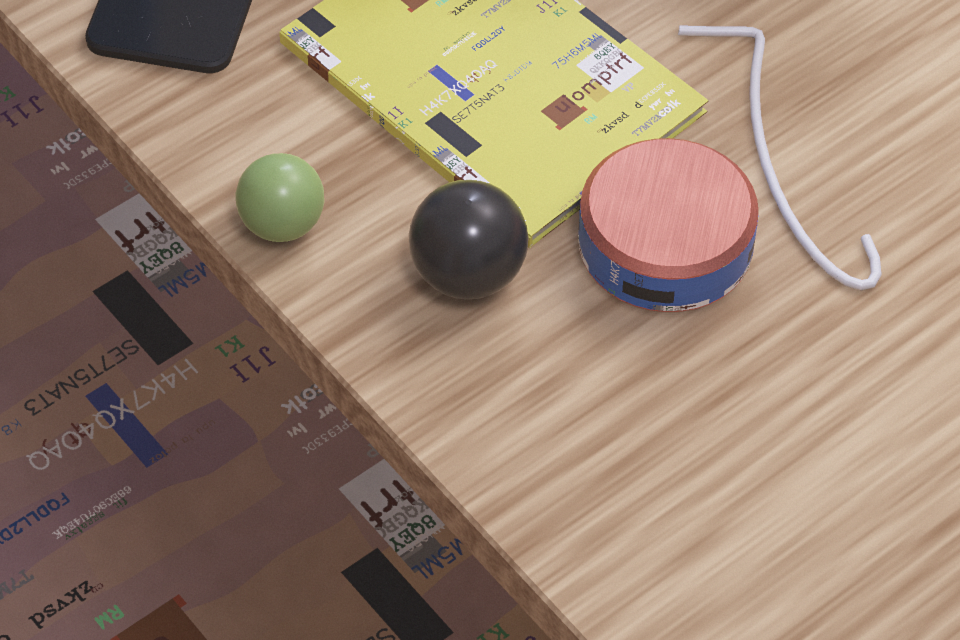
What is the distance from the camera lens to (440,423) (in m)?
1.23

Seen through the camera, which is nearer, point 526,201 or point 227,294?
point 526,201

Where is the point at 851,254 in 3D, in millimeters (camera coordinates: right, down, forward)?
(180, -32, 1285)

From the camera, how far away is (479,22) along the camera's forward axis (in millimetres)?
1359

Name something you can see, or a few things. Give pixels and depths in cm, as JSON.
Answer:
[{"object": "ball", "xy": [279, 197], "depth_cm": 125.4}]

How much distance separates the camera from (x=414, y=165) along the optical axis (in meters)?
1.31

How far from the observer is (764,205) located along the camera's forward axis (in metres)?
1.30

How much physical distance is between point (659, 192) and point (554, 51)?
0.12 m

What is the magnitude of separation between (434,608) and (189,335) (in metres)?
0.32

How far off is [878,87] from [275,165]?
316 mm

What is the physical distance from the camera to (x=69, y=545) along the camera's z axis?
203.6 cm

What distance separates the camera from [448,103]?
1327mm

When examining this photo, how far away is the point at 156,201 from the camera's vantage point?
1324 mm

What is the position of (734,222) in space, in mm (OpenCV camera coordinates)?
(120, -46, 1251)

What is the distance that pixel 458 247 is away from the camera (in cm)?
122.5

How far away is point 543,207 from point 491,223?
6.7cm

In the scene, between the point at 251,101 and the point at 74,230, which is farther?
the point at 74,230

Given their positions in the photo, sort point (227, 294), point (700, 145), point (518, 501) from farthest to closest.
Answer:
point (227, 294)
point (700, 145)
point (518, 501)
